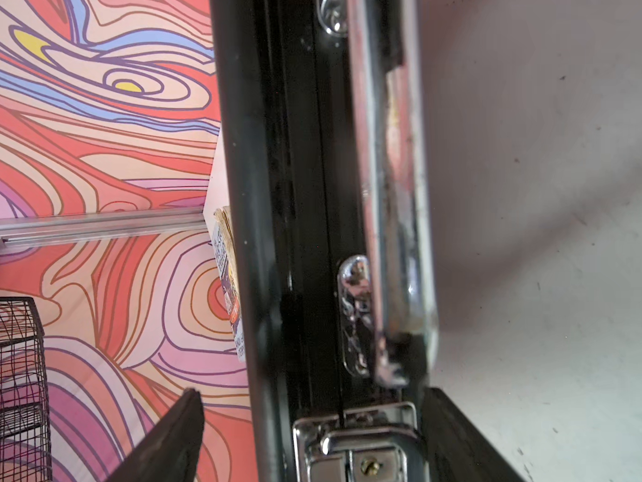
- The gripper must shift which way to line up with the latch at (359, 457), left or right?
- right
